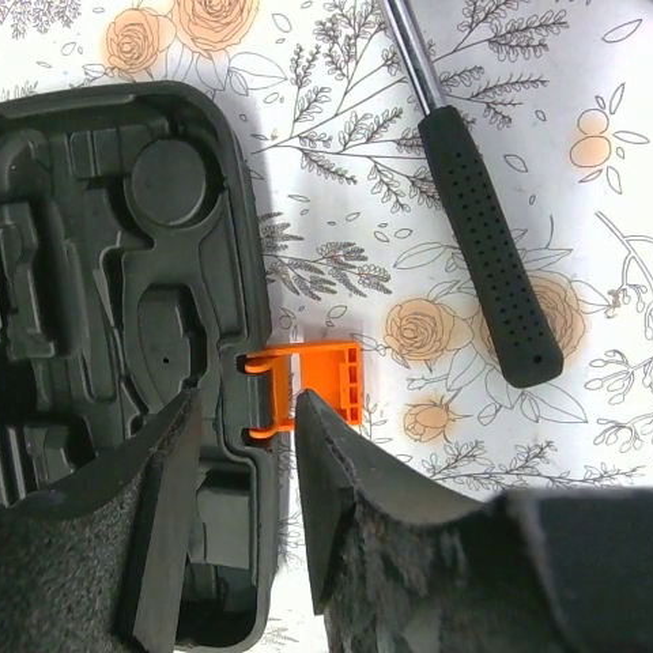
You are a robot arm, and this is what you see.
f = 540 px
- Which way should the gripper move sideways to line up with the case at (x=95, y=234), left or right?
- Left.
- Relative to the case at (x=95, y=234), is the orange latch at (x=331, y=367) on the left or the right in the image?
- Right.
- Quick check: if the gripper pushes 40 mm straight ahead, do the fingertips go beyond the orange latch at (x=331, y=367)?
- No.
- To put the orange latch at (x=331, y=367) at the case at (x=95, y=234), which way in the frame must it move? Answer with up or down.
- Up.
